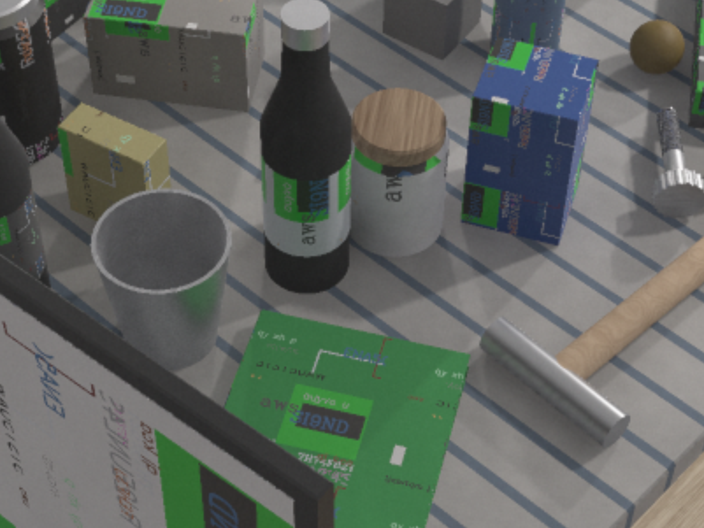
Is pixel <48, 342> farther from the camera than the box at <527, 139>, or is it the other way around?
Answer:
Farther: the box at <527, 139>
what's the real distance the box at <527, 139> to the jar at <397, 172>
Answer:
~0.092 m
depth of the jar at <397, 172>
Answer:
It's 1.142 m away.
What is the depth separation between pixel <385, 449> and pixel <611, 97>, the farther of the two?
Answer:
That's about 0.236 m.
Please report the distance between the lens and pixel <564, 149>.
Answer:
Close to 1.148 m.
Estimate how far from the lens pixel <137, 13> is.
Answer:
Roughly 1.260 m.
